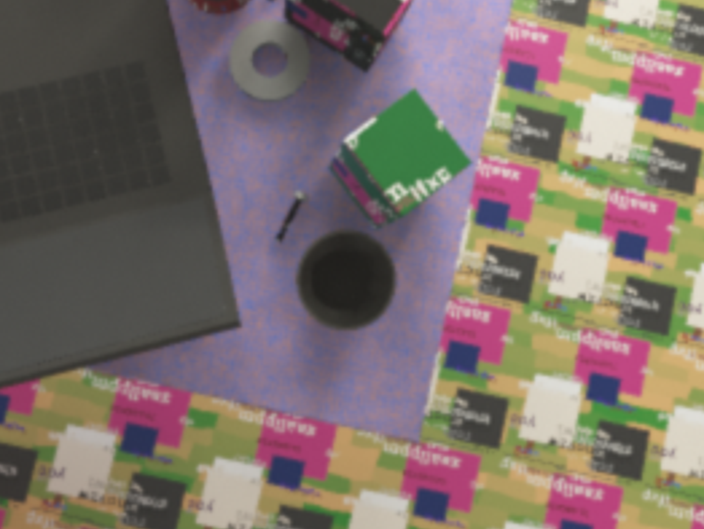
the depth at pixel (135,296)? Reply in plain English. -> Looks like 38.8in.
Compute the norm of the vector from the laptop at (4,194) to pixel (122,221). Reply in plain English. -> About 4.2in.
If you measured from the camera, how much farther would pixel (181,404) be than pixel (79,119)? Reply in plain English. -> 30.7in, approximately.
